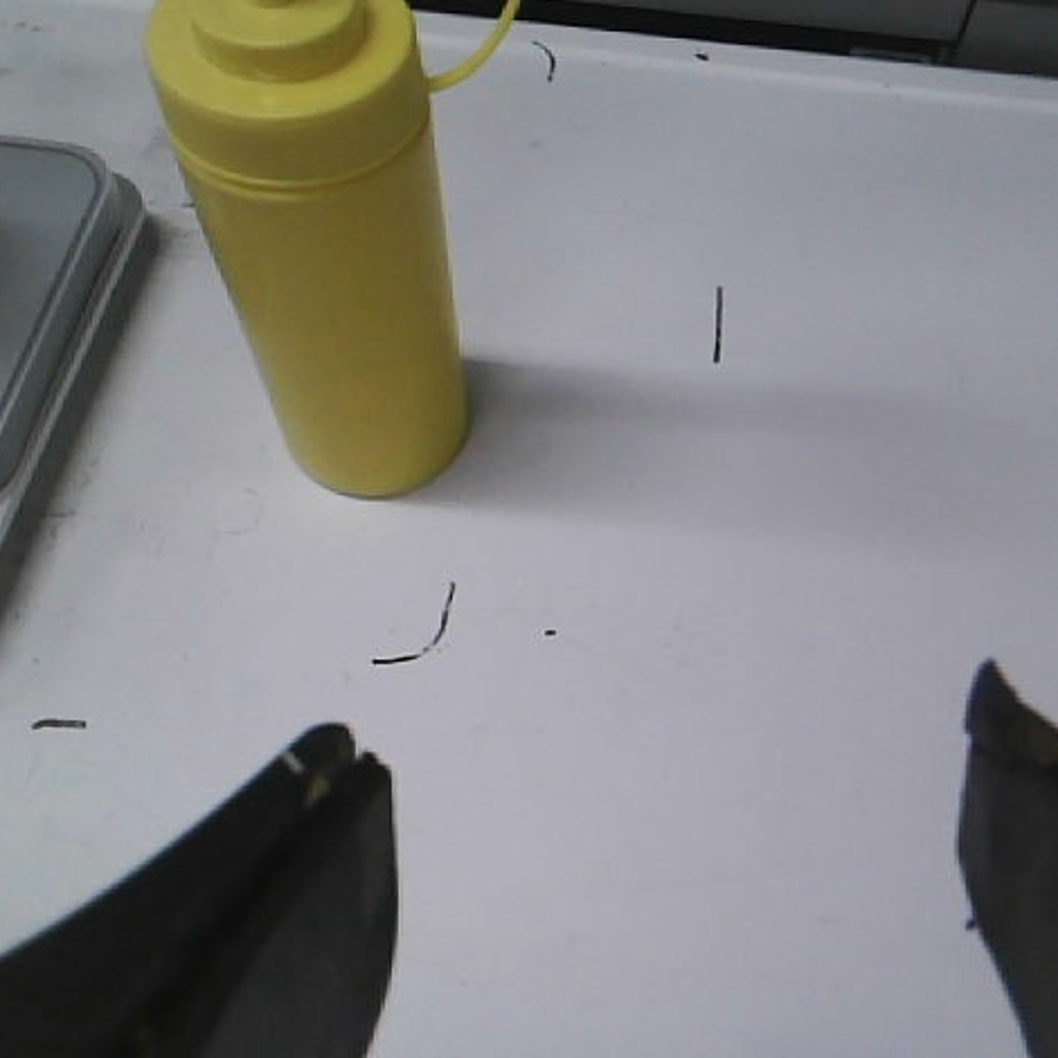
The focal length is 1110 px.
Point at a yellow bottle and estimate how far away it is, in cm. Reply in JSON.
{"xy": [291, 88], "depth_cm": 24.6}
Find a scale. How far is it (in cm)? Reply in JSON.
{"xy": [41, 246], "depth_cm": 37.9}
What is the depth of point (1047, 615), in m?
0.38
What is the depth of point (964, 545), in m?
0.39
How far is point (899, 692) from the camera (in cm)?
35.8
